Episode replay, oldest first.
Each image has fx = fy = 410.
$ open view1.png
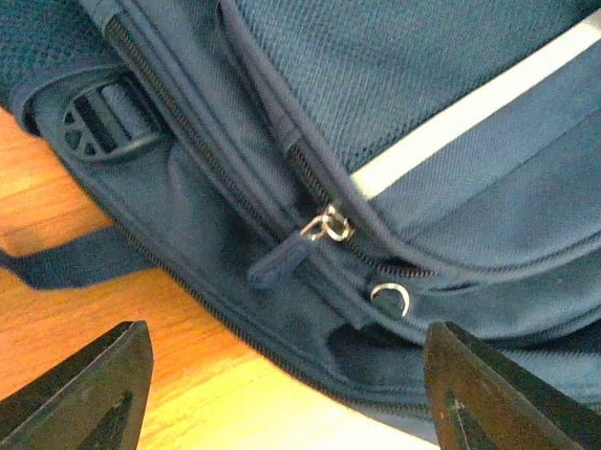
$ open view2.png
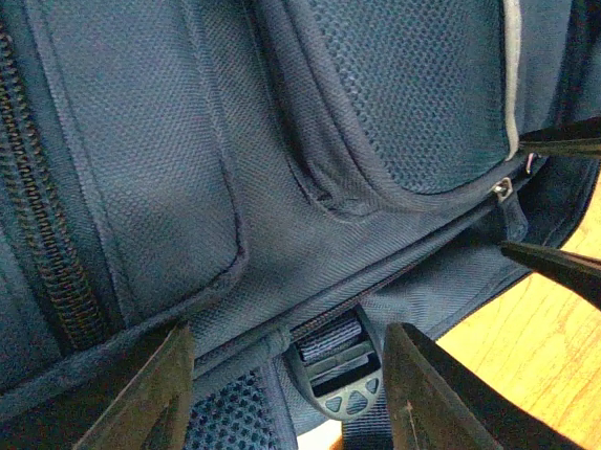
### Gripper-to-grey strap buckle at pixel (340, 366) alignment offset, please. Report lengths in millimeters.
18 mm to the right; 42 mm down.

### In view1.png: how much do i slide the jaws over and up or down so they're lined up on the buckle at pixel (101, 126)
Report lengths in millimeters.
78 mm to the left; 28 mm up.

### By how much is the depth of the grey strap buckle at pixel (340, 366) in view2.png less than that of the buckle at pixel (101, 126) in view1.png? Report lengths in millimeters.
27 mm.

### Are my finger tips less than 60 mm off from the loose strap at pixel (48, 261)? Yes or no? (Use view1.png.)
No.

